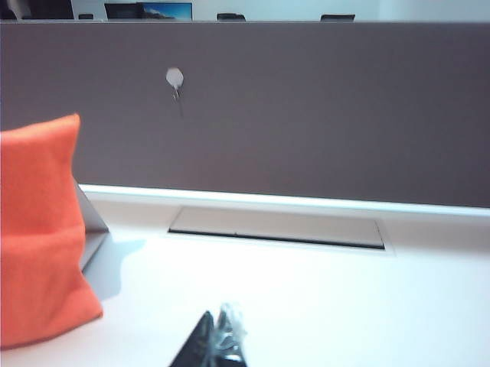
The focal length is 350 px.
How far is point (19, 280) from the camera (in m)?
0.384
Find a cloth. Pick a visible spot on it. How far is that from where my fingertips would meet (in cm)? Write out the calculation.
Where the fingertips would meet: pixel (216, 317), depth ≈ 9.6 cm
Cloth: pixel (38, 238), depth ≈ 39.6 cm
Forward = object depth - fingertip depth = 39.6 - 9.6 = 30.0 cm
Right of the fingertips ≈ -23.0 cm
Down from the fingertips ≈ 2.6 cm
Straight-line distance = √(forward² + right² + down²) = √(30.0² + (-23.0)² + 2.6²) = 37.9 cm
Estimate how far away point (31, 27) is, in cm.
61.2
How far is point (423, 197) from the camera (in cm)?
66.0
